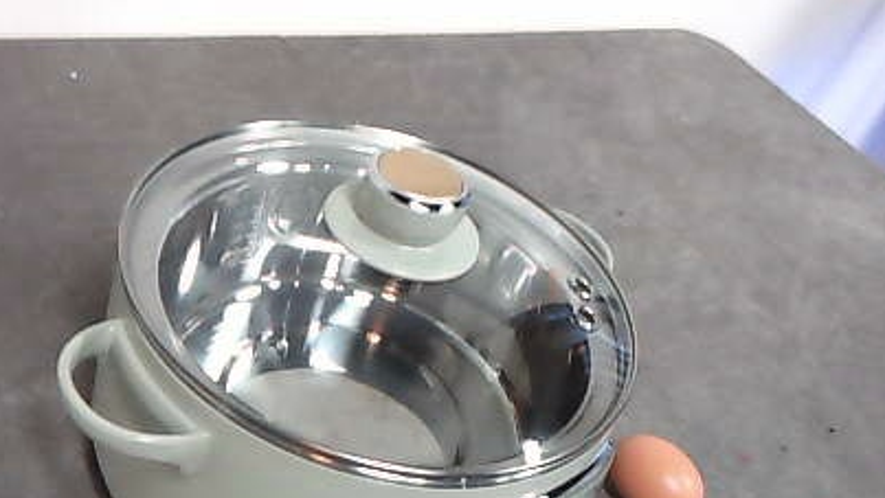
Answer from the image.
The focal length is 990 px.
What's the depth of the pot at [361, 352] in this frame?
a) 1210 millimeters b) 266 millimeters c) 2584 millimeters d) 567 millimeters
d) 567 millimeters
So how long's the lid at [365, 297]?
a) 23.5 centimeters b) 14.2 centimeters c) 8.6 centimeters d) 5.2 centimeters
a) 23.5 centimeters
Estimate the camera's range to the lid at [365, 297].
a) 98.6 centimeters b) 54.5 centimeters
b) 54.5 centimeters
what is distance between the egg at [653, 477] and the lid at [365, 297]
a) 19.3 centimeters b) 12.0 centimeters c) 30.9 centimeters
a) 19.3 centimeters
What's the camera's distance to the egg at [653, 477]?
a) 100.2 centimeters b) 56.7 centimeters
b) 56.7 centimeters
